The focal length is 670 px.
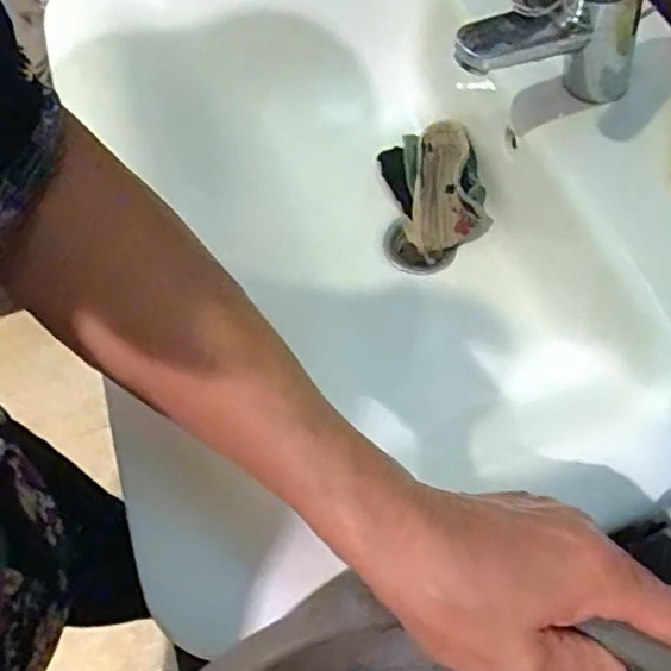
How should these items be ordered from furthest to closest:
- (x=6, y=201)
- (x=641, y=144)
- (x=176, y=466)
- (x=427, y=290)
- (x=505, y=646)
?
1. (x=427, y=290)
2. (x=641, y=144)
3. (x=176, y=466)
4. (x=6, y=201)
5. (x=505, y=646)

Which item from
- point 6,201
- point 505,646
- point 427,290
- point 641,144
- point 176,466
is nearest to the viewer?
point 505,646

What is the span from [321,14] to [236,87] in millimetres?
99

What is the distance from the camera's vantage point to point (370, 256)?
0.569 meters

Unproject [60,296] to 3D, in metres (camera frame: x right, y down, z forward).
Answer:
(-0.103, -0.015, 0.265)

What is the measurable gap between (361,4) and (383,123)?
105 millimetres

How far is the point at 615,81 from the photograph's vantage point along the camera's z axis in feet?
1.438

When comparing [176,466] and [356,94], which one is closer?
[176,466]

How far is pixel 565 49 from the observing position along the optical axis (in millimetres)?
407

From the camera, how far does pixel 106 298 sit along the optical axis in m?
0.262

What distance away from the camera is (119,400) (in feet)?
1.170

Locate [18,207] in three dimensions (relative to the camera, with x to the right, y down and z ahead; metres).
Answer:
(-0.117, -0.048, 0.260)

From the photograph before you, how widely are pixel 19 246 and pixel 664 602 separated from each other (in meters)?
0.266

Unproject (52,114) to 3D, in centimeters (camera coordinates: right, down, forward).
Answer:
(-10.8, -8.6, 26.8)

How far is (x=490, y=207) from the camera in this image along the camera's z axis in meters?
0.560

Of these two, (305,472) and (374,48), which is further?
(374,48)

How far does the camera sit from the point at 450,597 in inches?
8.82

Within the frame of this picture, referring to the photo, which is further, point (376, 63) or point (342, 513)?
point (376, 63)

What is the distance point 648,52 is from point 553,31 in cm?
9.9

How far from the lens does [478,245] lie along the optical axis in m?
0.558

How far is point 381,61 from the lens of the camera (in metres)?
0.587

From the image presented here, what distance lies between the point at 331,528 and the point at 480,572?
54mm

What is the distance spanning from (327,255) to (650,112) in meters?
0.268
